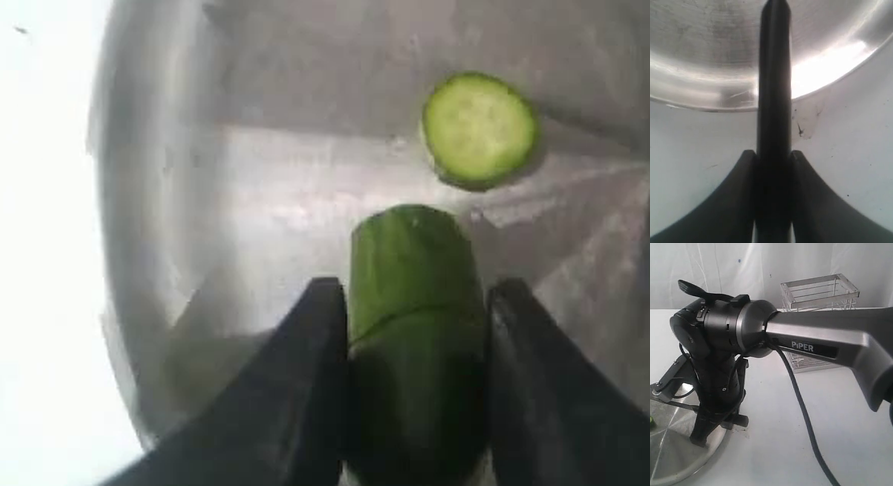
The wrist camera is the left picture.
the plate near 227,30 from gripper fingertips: 9 cm
